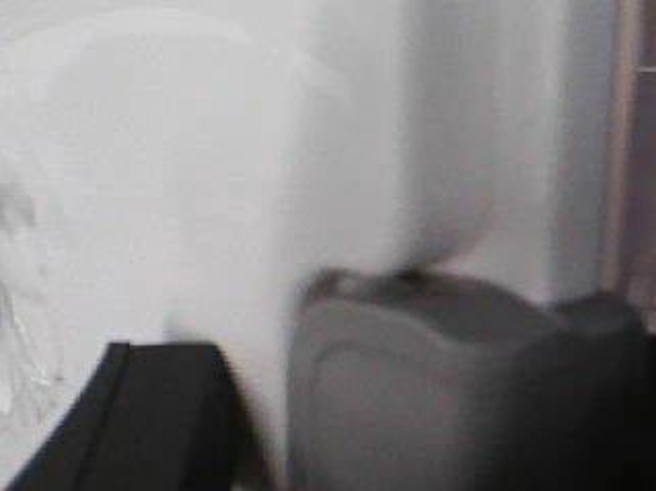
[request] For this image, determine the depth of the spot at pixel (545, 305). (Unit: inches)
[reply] 3.3 inches
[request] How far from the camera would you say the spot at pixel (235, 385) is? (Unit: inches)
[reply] 4.1 inches
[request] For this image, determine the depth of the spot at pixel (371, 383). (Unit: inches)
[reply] 3.3 inches
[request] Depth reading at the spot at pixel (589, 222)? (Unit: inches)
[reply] 3.3 inches
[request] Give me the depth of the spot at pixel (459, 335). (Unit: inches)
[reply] 3.1 inches
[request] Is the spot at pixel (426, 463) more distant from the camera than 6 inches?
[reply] No
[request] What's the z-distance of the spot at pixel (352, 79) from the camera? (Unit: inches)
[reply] 3.2 inches
